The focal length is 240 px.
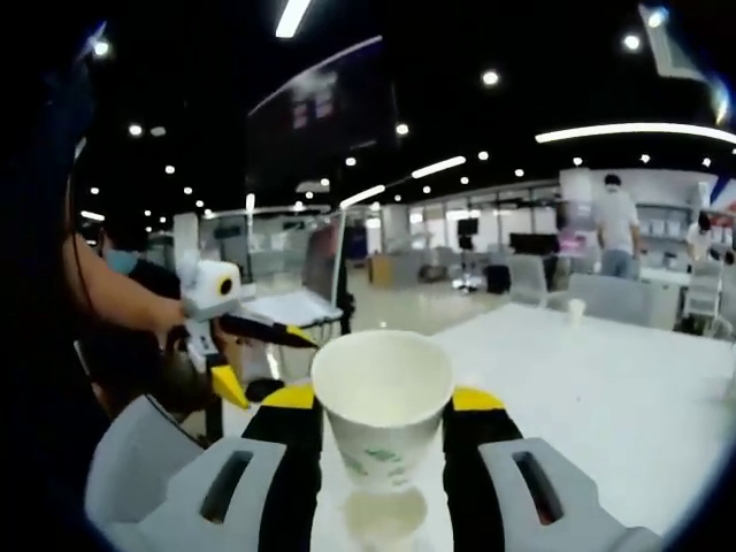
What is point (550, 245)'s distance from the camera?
4138 mm

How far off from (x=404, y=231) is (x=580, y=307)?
5.585 meters

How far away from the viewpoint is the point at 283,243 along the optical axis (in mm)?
6440

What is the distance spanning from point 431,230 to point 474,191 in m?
1.545

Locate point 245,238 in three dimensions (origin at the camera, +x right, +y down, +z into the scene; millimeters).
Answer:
(-3766, -1165, 6029)

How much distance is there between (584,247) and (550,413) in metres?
2.794

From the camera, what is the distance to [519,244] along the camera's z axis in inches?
181.59

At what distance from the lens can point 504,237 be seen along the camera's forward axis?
544.5 cm

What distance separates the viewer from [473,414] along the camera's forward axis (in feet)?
0.264

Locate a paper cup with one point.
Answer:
[382, 408]

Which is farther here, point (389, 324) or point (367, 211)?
point (367, 211)

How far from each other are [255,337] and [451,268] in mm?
6103

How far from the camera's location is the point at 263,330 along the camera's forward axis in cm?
32.0

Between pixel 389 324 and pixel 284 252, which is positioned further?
pixel 284 252

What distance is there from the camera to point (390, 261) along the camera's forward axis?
558.1 centimetres

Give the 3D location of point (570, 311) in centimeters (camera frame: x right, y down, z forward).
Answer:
(70.4, 11.4, 69.1)

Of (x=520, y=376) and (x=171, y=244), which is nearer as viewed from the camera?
(x=520, y=376)

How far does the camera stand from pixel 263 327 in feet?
1.050
